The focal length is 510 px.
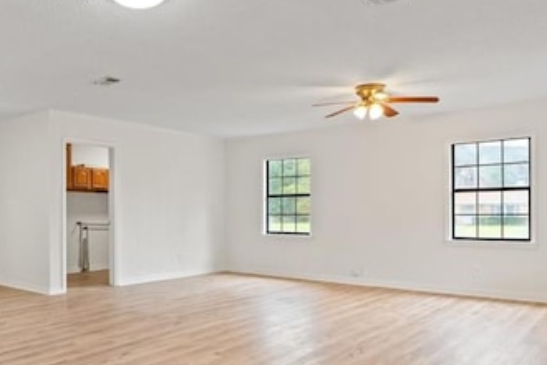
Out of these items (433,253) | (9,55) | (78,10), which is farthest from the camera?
(433,253)

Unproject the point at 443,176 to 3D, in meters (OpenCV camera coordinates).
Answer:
(2.23, -0.05, 7.52)

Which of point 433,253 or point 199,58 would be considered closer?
point 199,58

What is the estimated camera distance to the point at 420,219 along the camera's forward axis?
7.68 meters

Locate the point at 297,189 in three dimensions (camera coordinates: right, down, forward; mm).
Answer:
(360, 143, 8913)

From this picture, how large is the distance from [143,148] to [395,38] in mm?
4666

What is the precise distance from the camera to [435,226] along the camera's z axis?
7.56 m

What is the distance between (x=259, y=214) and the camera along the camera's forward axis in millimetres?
9216

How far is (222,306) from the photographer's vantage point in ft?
19.5

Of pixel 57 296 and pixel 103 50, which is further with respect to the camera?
pixel 57 296

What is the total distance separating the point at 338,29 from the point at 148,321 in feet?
10.5

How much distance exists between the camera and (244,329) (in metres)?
4.77

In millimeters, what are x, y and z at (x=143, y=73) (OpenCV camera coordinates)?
(-1284, -1061, 4975)

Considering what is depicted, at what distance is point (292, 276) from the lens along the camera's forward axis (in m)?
8.74

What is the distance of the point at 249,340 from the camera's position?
4.34 m

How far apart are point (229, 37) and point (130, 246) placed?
449 cm

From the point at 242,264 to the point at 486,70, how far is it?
5.31 meters

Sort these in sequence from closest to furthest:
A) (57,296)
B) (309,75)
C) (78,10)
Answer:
1. (78,10)
2. (309,75)
3. (57,296)

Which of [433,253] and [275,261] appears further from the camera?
[275,261]

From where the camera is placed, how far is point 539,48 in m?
4.84

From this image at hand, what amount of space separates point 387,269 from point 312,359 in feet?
14.0

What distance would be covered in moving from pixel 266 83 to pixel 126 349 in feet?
10.1

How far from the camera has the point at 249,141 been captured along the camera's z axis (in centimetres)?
936
